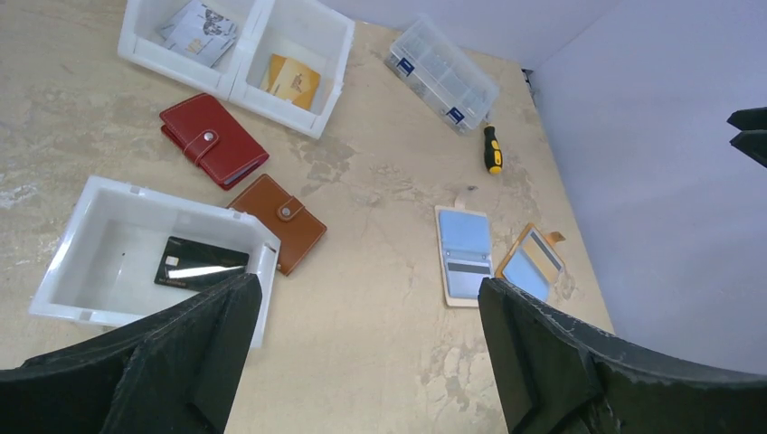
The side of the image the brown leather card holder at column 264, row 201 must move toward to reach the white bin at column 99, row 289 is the left.
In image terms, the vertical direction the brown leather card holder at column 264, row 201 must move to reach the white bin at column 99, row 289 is down.
